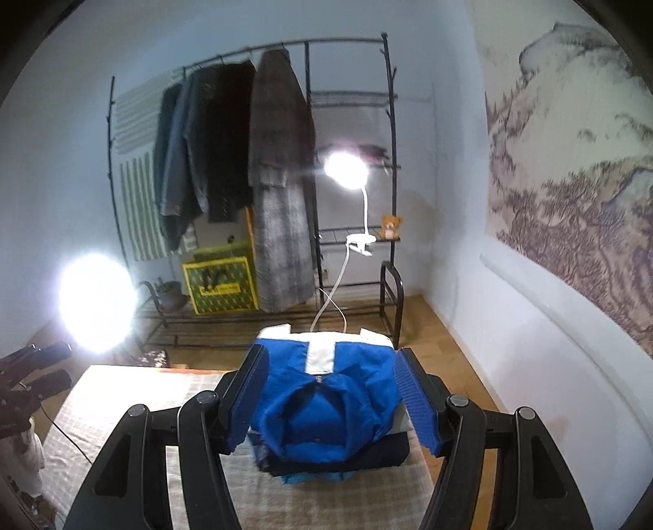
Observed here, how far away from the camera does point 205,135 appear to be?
0.682 metres

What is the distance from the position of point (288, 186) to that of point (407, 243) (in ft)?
3.115

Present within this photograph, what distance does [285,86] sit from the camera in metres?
0.675

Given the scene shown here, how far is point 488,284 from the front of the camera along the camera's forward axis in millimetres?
918

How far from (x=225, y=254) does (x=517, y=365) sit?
1316 mm

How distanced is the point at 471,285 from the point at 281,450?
3.525 feet

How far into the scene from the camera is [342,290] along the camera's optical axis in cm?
153.9

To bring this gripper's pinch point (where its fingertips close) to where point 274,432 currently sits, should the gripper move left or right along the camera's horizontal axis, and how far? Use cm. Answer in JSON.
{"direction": "left", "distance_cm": 9.5}

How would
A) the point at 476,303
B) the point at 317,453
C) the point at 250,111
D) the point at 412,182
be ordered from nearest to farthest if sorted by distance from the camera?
the point at 317,453 < the point at 250,111 < the point at 476,303 < the point at 412,182

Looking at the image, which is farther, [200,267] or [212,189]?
[200,267]

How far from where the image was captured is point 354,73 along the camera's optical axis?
39.43 inches

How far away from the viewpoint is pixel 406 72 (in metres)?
1.072

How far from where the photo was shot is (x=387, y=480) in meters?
0.374

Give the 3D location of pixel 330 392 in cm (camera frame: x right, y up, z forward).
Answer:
(0.1, -20.3, 42.3)

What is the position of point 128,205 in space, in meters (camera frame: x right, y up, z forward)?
(-1.040, 0.388, 0.948)

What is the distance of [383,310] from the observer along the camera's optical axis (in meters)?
1.444

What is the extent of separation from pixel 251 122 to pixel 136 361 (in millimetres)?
1089

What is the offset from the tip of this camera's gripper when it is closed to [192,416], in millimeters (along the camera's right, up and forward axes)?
(-47, -9, -64)

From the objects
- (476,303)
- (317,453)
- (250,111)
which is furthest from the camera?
(476,303)

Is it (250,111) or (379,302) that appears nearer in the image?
(250,111)

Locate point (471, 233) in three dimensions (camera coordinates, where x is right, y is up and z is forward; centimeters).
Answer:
(66.4, 21.9, 102.9)

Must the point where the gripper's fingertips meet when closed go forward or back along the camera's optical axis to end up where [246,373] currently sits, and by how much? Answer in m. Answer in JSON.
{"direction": "back", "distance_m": 0.039}

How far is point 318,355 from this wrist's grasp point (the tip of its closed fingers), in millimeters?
401

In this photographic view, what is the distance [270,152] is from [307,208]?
34.8 centimetres

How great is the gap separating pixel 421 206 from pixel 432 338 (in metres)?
0.794

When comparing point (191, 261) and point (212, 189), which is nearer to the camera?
point (212, 189)

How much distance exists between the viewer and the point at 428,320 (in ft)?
4.574
